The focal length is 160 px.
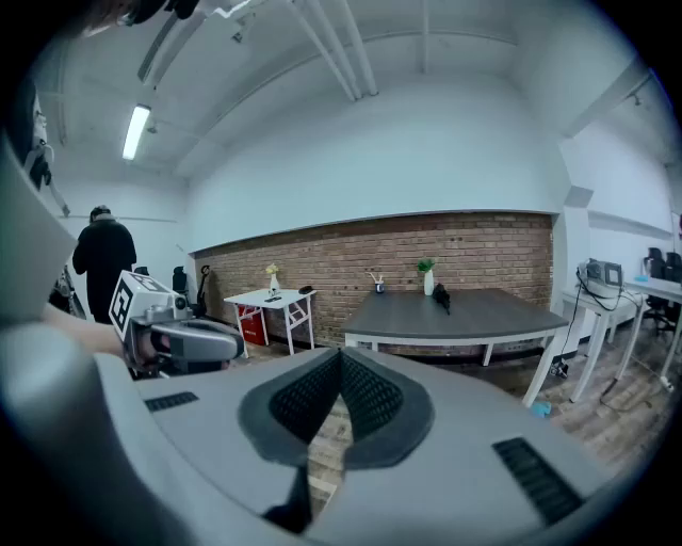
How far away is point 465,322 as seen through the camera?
2.195ft

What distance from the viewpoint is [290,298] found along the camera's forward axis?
1.449 metres

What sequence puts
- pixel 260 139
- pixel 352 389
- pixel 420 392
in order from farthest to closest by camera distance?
pixel 260 139, pixel 352 389, pixel 420 392

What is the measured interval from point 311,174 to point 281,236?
2.591 feet

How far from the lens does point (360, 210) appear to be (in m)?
1.352

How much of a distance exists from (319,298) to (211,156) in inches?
124.64

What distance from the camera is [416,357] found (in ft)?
4.627

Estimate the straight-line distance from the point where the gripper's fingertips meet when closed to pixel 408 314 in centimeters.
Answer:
91.0

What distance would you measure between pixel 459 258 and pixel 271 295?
179.4 centimetres

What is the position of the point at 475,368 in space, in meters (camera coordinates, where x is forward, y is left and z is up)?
(1.135, -1.318, -0.973)

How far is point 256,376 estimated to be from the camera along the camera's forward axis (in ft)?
0.210

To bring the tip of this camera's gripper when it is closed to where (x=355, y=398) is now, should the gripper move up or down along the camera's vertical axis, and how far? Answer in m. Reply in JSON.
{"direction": "down", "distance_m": 0.028}

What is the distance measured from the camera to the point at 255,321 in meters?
1.829

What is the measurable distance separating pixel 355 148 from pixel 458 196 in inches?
40.06

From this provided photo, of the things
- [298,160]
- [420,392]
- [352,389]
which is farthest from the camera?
[298,160]

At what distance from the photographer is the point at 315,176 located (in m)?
1.472

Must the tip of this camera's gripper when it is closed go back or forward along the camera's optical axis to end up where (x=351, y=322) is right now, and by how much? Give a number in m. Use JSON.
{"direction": "forward", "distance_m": 0.743}

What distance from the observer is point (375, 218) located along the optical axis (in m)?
1.352

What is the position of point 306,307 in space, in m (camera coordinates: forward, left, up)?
(1.636, 0.360, -0.409)

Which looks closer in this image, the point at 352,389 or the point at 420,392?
the point at 420,392

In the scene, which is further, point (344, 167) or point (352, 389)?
point (344, 167)

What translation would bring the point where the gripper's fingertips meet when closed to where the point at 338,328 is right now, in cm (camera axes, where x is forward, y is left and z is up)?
(155.9, 1.8, -59.7)

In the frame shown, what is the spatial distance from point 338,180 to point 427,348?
6.020 ft

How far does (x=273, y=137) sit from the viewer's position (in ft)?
5.344

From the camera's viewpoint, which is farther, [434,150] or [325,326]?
[325,326]

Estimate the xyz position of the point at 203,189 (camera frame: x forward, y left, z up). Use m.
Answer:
(2.283, 2.592, 1.498)

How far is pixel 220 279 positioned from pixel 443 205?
327.8 centimetres
